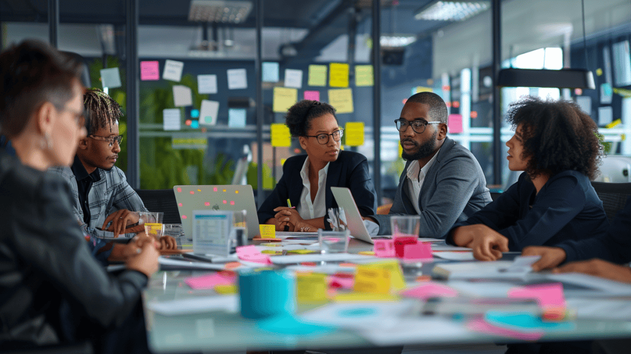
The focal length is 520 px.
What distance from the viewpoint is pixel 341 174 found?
2859mm

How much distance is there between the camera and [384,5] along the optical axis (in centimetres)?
518

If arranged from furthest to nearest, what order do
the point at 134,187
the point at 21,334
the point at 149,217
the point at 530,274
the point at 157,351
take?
1. the point at 134,187
2. the point at 149,217
3. the point at 530,274
4. the point at 21,334
5. the point at 157,351

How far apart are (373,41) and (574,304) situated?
4.44 meters

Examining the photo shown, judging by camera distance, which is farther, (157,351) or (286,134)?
(286,134)

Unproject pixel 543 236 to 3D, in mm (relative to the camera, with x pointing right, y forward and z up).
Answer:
(740, 1676, -193)

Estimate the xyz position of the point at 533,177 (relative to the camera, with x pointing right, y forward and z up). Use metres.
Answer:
(0.81, 1.92, 0.00)

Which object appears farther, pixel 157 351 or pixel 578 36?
pixel 578 36

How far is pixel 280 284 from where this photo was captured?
3.06ft

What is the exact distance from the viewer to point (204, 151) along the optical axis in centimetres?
501

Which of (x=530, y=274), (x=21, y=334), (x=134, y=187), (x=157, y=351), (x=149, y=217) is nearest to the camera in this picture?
(x=157, y=351)

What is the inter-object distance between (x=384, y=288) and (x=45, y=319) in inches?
25.9

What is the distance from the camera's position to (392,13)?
5.22 metres

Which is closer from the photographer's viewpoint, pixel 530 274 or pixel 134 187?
pixel 530 274

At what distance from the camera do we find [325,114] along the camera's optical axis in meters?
3.02

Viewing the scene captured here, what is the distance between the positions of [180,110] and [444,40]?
9.20ft

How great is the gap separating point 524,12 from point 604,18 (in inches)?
33.1

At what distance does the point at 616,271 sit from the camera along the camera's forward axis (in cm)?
124

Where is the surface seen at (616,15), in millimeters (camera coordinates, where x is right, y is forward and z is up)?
(3153, 5418, 1694)

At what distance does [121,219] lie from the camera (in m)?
2.11

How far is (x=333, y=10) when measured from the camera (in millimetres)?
5227

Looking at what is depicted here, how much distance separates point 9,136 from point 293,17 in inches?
175

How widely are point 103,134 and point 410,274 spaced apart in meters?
1.59
